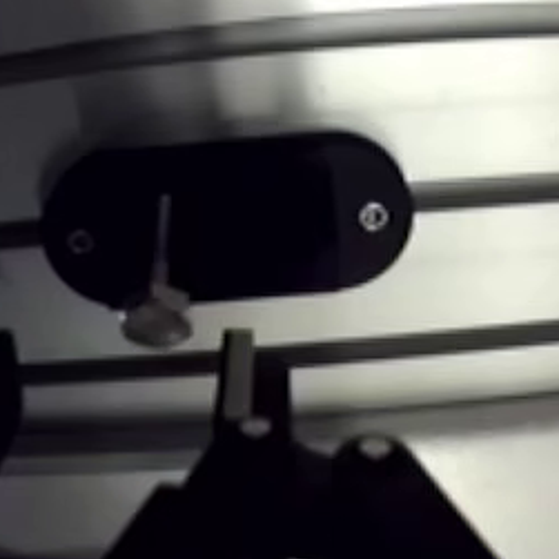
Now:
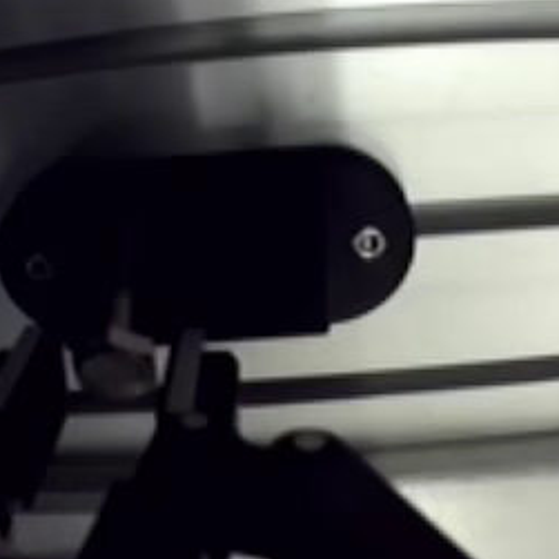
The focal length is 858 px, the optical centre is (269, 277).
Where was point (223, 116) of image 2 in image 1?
[245, 107]
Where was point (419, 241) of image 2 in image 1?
[417, 217]
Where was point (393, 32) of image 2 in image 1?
[392, 31]
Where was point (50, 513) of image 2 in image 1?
[80, 476]
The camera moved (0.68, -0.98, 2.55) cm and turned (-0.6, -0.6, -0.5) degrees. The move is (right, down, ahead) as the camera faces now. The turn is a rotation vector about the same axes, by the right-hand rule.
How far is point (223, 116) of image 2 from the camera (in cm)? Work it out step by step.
Same point in image 1: (245, 107)
Lens distortion: small
Corrected for the turn = (245, 107) rotated by (0.6, 0.6, 0.5) degrees = (255, 98)
Shift in x = 255 − 223 = 32 px
Pixels from centre = 255 − 269 = -14 px
Depth = (focal length × move right − pixels from centre × move ahead) ÷ shift = (858 × 0.68 − (-14) × 2.55) ÷ 32 = (583.44 − (-35.7)) ÷ 32 = 619.14 ÷ 32 = 19.3 cm
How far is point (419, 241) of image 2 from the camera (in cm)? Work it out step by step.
Same point in image 1: (417, 217)
Lens distortion: small
Corrected for the turn = (417, 217) rotated by (0.6, 0.6, 0.5) degrees = (427, 209)
Shift in y = 209 − 241 = -32 px
Pixels from centre = 209 − 277 = -68 px
Depth = (focal length × move down − pixels from centre × move ahead) ÷ shift = (858 × (-0.98) − (-68) × 2.55) ÷ (-32) = (-840.84 − (-173.4)) ÷ (-32) = -667.44 ÷ (-32) = 20.9 cm
